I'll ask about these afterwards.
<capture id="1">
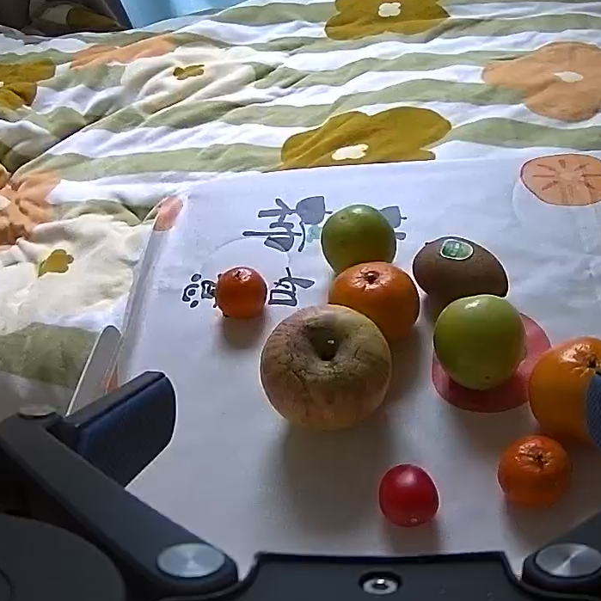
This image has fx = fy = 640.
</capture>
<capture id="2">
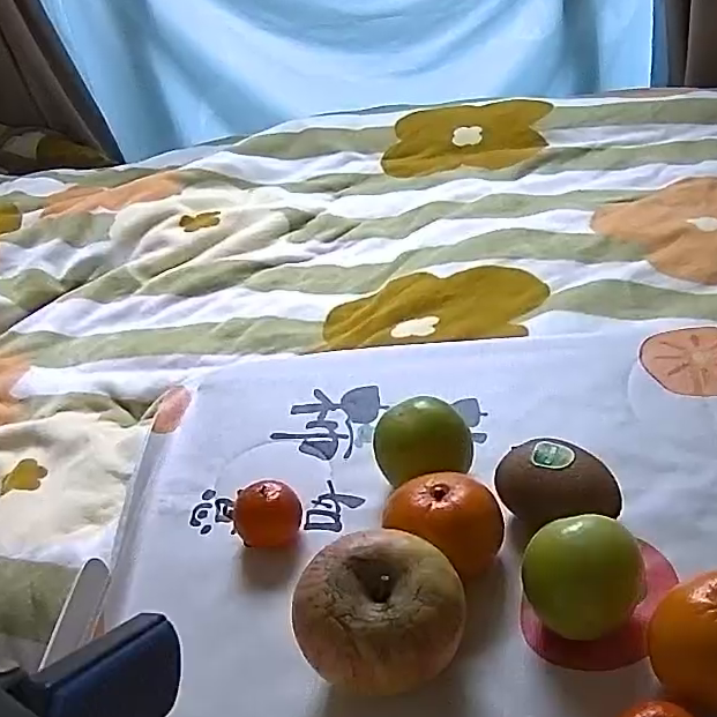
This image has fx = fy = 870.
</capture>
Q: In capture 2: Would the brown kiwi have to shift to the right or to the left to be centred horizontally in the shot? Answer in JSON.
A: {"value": "left"}
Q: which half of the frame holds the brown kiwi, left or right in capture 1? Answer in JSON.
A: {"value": "right"}
